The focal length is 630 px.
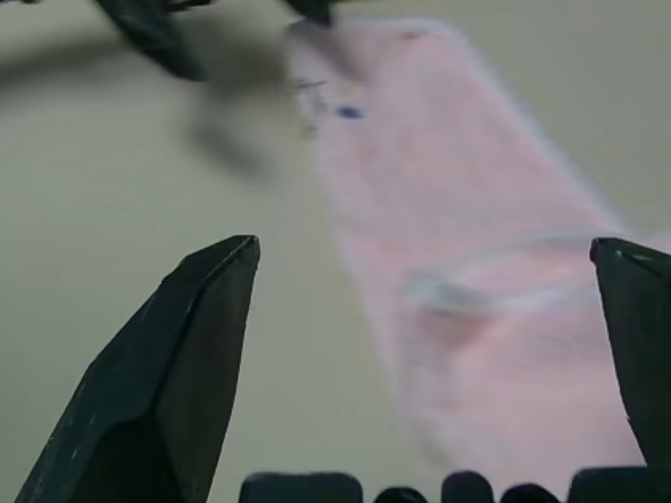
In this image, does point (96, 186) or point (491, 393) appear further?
point (96, 186)

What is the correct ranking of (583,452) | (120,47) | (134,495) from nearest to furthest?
(134,495), (583,452), (120,47)

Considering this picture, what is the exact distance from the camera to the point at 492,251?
10.05 inches

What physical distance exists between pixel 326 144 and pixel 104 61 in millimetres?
169

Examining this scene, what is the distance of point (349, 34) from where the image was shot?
38.7 centimetres

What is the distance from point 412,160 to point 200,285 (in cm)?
20.9

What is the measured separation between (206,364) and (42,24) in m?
0.41

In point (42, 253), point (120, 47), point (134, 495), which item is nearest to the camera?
point (134, 495)

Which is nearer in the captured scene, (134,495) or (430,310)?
(134,495)

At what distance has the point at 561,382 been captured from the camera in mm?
216

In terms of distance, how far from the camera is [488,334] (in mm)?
230

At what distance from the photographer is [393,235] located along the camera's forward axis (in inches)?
10.55

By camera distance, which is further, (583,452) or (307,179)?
(307,179)

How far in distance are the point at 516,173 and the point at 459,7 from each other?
0.17m

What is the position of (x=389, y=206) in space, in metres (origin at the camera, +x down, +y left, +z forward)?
(-0.020, -0.024, 0.280)

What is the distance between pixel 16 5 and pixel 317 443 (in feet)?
1.31

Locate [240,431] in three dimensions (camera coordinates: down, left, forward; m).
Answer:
(0.062, 0.033, 0.221)

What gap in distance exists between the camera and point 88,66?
38.4cm

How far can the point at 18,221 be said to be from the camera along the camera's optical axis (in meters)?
0.30

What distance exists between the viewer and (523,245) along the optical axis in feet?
0.84

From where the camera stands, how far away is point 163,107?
13.75 inches

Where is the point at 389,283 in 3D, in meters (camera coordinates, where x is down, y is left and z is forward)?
(0.013, -0.022, 0.253)
